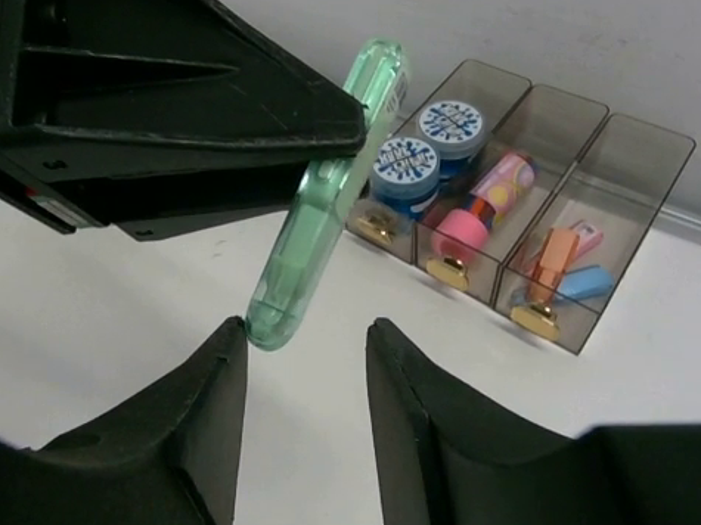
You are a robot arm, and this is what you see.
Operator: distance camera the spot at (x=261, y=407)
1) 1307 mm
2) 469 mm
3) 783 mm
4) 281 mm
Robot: 2
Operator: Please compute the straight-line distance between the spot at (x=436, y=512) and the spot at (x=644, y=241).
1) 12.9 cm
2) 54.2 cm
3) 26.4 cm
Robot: 2
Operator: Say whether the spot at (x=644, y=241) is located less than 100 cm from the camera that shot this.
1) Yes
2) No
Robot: 1
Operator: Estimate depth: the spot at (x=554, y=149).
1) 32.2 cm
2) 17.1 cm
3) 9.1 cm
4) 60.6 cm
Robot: 4
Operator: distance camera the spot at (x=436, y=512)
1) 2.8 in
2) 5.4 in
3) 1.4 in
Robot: 1
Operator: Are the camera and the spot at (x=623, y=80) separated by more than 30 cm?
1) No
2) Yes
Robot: 2
